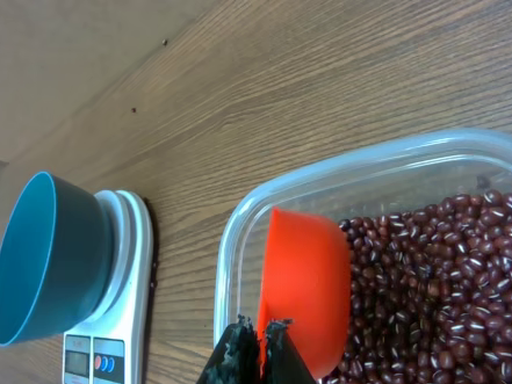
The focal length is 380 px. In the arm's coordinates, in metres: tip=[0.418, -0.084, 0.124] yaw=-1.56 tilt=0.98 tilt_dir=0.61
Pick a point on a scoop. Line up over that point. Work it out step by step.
Scoop: pixel (307, 283)
Spot straight below the gripper: (417, 341)
Error right in the picture ≈ -0.004 m
Error up in the picture ≈ 0.019 m
Picture right, in the arm's axes = (cos(yaw), sin(yaw)) = (cos(-1.56), sin(-1.56)) = (0.011, -1.000)
Picture up, in the arm's axes = (-sin(yaw), cos(yaw)) = (1.000, 0.011)
Move = error right × picture right + error up × picture up = -0.004 × (0.011, -1.000) + 0.019 × (1.000, 0.011) = (0.019, 0.004) m
Goal = tip + move = (0.418, -0.084) + (0.019, 0.004) = (0.437, -0.080) m
Length of the move = √(0.019² + 0.004²) = 0.019 m
Lined up before moving (within 0.02 m)? 0.019 < 0.02, so yes
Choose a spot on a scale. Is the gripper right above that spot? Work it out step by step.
Scale: pixel (102, 342)
Spot straight below the gripper: (417, 341)
Error right in the picture ≈ -0.319 m
Error up in the picture ≈ -0.006 m
Picture right, in the arm's axes = (cos(yaw), sin(yaw)) = (cos(-1.56), sin(-1.56)) = (0.011, -1.000)
Picture up, in the arm's axes = (-sin(yaw), cos(yaw)) = (1.000, 0.011)
Move = error right × picture right + error up × picture up = -0.319 × (0.011, -1.000) + (-0.006) × (1.000, 0.011) = (-0.010, 0.319) m
Goal = tip + move = (0.418, -0.084) + (-0.010, 0.319) = (0.408, 0.235) m
Length of the move = √((-0.010)² + 0.319²) = 0.319 m
Lined up (within 0.02 m)? 0.319 ≥ 0.02, so no
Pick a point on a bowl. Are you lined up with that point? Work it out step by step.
Bowl: pixel (51, 276)
Spot straight below the gripper: (417, 341)
Error right in the picture ≈ -0.267 m
Error up in the picture ≈ 0.047 m
Picture right, in the arm's axes = (cos(yaw), sin(yaw)) = (cos(-1.56), sin(-1.56)) = (0.011, -1.000)
Picture up, in the arm's axes = (-sin(yaw), cos(yaw)) = (1.000, 0.011)
Move = error right × picture right + error up × picture up = -0.267 × (0.011, -1.000) + 0.047 × (1.000, 0.011) = (0.044, 0.268) m
Goal = tip + move = (0.418, -0.084) + (0.044, 0.268) = (0.462, 0.184) m
Length of the move = √(0.044² + 0.268²) = 0.272 m
Lined up (within 0.02 m)? 0.272 ≥ 0.02, so no
